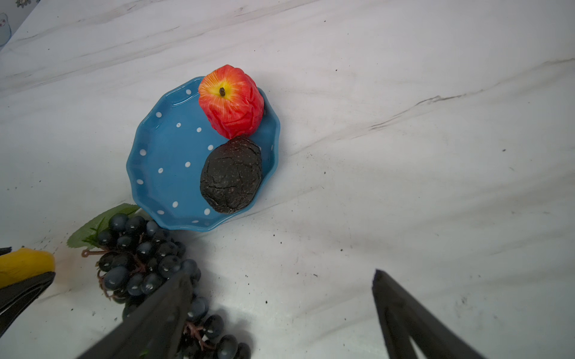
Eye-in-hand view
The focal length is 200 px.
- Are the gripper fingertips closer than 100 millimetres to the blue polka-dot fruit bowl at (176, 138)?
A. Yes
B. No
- B.
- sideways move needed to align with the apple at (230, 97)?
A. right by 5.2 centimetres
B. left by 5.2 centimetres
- B.
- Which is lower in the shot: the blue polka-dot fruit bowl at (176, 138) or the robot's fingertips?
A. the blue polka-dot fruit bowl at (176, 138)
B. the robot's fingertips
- B.
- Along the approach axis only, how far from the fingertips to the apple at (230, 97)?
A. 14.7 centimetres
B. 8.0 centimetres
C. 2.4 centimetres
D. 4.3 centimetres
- A.
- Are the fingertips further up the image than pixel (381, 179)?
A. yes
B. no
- B.
